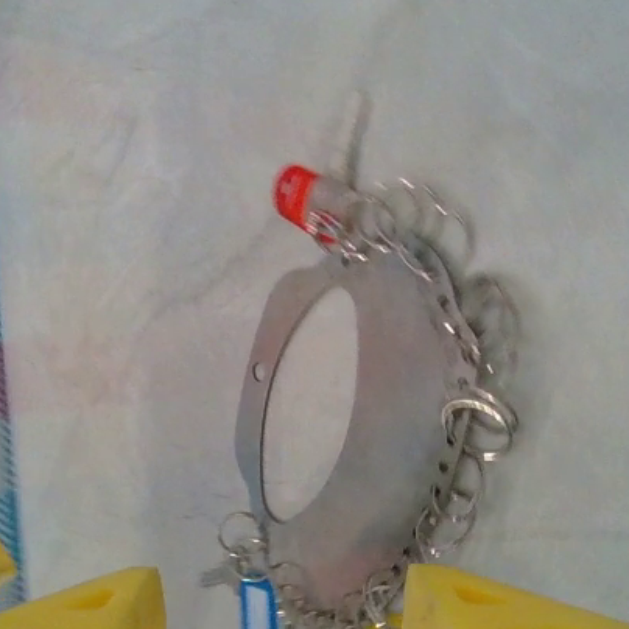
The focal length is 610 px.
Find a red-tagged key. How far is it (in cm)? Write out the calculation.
Location: (296, 190)
Edge pixels: (298, 226), (324, 176)
Span in pixels = √((324 − 298)² + (226 − 176)²) = 56 px
Real span ≈ 2.3 cm
Distance from the camera = focal length × real span ÷ span in pixels = 610 × 2.3 ÷ 56 = 25.1 cm
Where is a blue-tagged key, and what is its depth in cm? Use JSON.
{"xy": [257, 623], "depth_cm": 30.2}
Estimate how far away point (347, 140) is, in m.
0.231
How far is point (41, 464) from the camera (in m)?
0.552
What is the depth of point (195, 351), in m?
0.329
